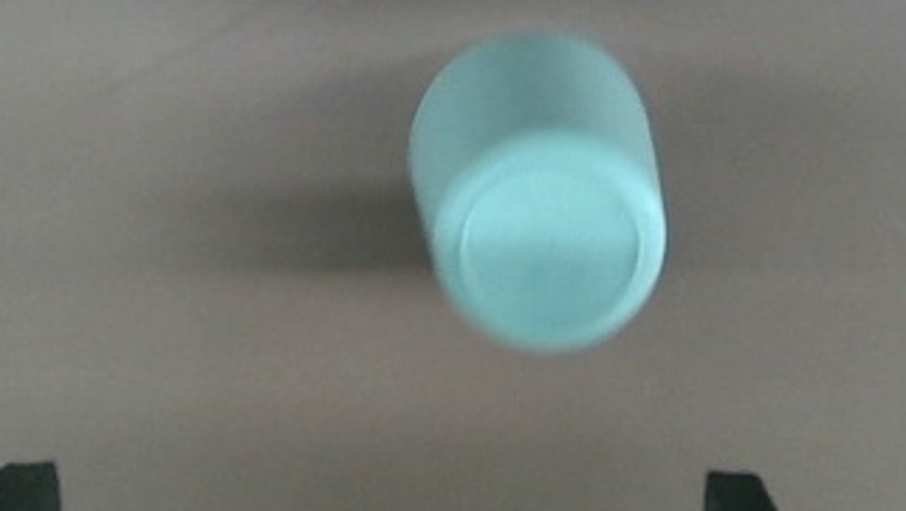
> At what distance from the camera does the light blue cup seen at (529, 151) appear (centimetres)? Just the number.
25.6
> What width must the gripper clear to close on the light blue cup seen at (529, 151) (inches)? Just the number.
2.3
